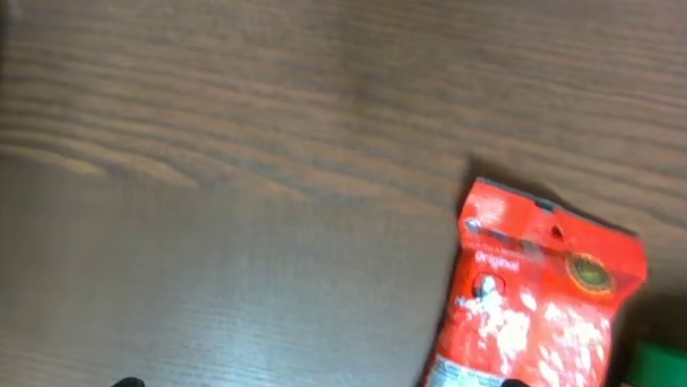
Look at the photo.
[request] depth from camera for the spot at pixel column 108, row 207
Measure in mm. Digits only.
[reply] 323
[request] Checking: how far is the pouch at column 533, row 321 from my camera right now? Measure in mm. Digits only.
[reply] 291
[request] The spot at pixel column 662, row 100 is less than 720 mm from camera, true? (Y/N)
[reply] Y
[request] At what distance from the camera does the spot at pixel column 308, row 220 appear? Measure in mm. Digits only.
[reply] 325
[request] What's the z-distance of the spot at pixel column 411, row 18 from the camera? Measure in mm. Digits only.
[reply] 333
